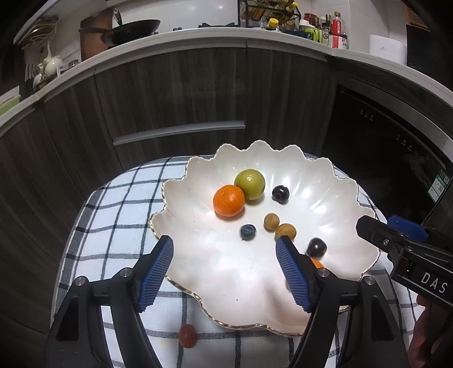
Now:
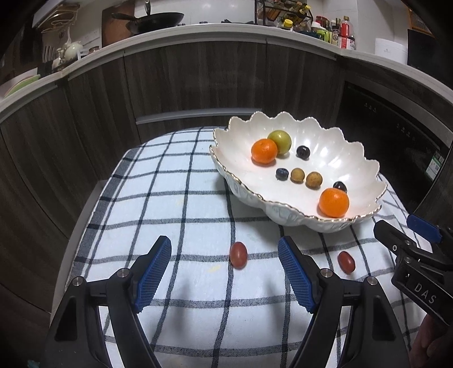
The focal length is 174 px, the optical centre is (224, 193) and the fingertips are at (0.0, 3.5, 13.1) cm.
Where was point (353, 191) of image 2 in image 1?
[336, 248]
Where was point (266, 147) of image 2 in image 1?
[229, 198]
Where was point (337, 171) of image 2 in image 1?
[319, 218]
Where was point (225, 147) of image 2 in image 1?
[179, 200]
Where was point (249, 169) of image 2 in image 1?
[210, 226]
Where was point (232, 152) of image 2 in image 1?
[189, 204]
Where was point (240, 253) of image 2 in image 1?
[187, 337]
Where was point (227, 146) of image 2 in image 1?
[183, 198]
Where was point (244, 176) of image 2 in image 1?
[202, 237]
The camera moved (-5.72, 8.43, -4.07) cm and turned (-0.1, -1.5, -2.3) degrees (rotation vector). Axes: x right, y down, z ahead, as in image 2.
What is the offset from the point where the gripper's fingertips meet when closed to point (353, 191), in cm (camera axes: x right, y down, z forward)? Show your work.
Match in image 1: (336, 248)
Lens distortion: too large to triangulate
Depth ≈ 22.9 cm
Right of the camera ≈ 21.3 cm
Down from the camera ≈ -0.2 cm
Offset = (right, down, depth) − fingertips = (21.3, -0.2, 22.9) − (0.0, 3.5, 13.1) = (21.3, -3.7, 9.8) cm
If I closed now, would that point be between the fingertips? no
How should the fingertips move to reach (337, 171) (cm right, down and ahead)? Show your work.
Match in image 1: (319, 218)
Lens distortion: too large to triangulate
Depth ≈ 27.5 cm
Right of the camera ≈ 21.1 cm
Down from the camera ≈ -4.0 cm
Offset = (right, down, depth) − fingertips = (21.1, -4.0, 27.5) − (0.0, 3.5, 13.1) = (21.1, -7.5, 14.4) cm
If I closed now, would that point be between the fingertips? no
